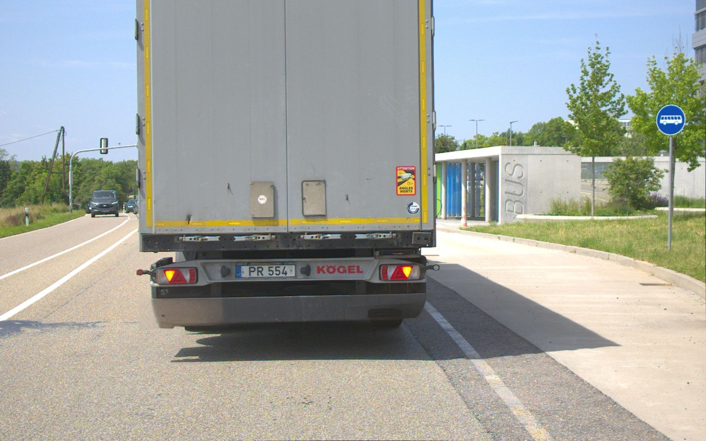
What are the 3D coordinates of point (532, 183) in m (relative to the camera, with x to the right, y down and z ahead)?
(7.17, -1.25, 49.64)

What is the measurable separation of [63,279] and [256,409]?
13.8m

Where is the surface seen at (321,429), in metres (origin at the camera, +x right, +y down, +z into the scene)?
(-0.18, 1.34, 7.95)

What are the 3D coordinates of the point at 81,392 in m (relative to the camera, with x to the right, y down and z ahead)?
(-2.13, 1.39, 9.97)

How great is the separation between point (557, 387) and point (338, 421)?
2242 millimetres

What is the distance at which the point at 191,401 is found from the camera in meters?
9.18

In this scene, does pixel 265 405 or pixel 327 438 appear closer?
pixel 327 438

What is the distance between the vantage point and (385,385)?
32.3ft

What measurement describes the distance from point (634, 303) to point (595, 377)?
6915 mm

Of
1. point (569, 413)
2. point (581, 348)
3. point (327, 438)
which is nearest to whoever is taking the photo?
point (327, 438)

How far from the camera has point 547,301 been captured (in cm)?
1688

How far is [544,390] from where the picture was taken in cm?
961

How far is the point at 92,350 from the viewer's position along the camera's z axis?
39.2 feet

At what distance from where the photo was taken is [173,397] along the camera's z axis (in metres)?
9.33

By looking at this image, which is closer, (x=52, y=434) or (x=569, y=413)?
(x=52, y=434)

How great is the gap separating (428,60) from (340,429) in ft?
11.3

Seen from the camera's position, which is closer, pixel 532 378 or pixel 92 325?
pixel 532 378

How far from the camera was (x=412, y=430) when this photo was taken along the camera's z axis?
796cm

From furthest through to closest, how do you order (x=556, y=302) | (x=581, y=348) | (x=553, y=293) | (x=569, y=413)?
(x=553, y=293) > (x=556, y=302) > (x=581, y=348) > (x=569, y=413)

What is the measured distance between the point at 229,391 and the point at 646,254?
1634 cm

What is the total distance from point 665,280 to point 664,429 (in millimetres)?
13632

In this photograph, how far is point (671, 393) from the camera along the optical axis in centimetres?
940

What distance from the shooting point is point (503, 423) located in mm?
8263
